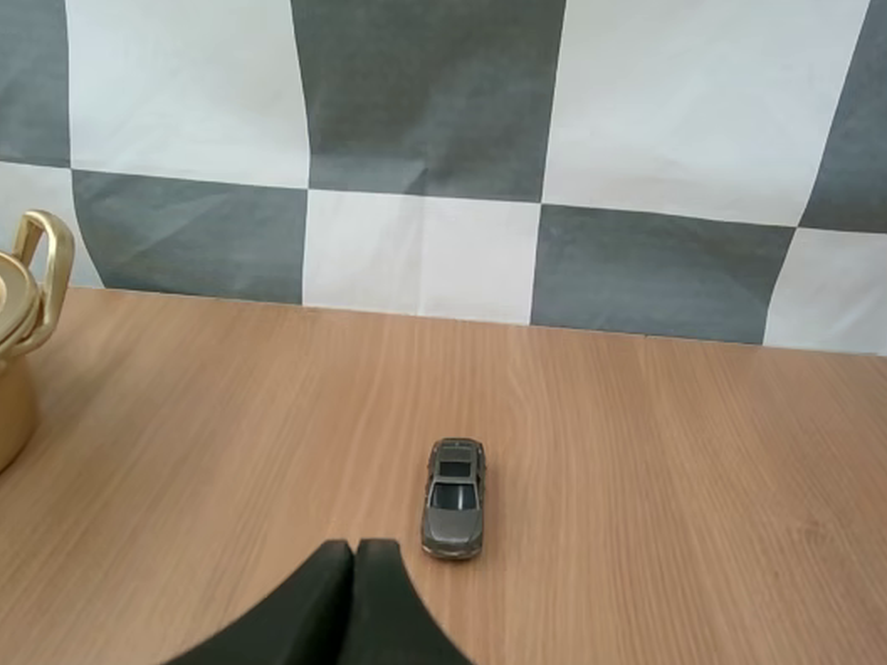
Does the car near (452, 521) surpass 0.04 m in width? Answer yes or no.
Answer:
no
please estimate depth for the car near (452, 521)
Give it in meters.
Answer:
Depth: 0.271 m.
